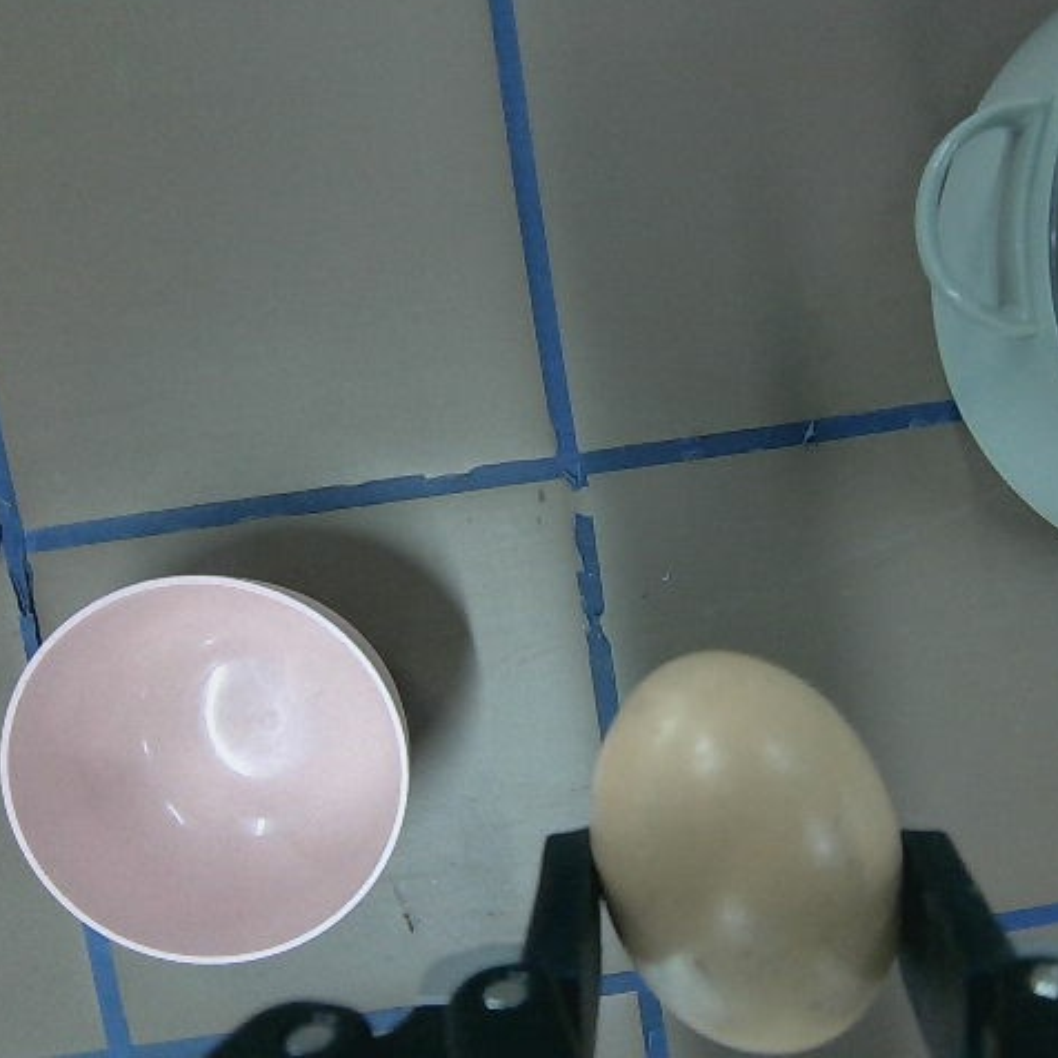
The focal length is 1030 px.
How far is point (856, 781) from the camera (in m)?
0.143
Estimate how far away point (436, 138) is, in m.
0.428
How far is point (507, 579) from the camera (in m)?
0.450
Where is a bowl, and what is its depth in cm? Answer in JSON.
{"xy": [203, 759], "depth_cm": 44.2}
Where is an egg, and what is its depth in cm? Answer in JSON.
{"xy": [745, 847], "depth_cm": 13.4}
